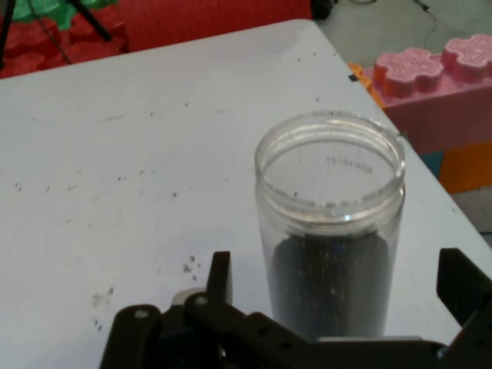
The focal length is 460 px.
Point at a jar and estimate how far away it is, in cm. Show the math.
Location: (330, 230)
Opposite edges: (259, 226), (398, 224)
Size in the image = √((398 − 259)² + (226 − 224)²) = 139 px
Actual size ≈ 5.9 cm
Distance = focal length × actual size ÷ size in the image = 460 × 5.9 ÷ 139 = 19.5 cm
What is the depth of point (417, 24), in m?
1.833
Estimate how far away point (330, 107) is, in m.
0.533
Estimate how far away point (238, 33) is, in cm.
70.6
